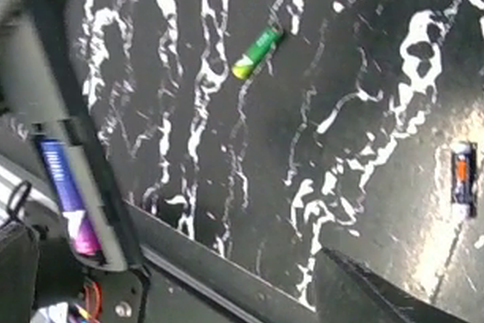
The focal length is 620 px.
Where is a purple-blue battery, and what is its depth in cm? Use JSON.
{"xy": [73, 211], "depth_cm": 20.7}
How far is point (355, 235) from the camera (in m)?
0.393
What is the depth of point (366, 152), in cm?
38.2
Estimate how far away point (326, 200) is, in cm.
40.6
